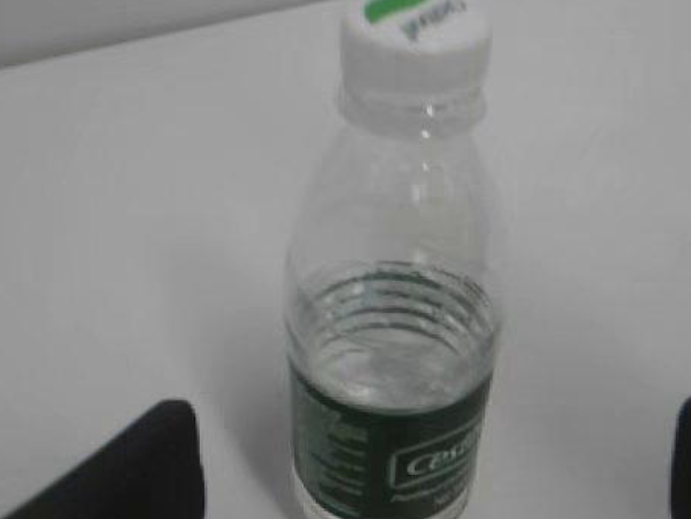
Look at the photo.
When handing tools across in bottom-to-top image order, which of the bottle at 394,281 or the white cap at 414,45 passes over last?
The white cap.
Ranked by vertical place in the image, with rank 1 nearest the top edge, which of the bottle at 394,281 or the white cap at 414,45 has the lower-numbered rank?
The white cap.
